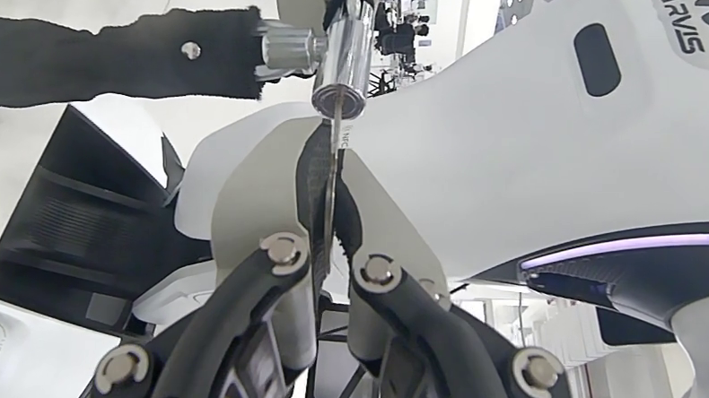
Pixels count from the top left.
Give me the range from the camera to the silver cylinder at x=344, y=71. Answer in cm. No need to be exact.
15cm
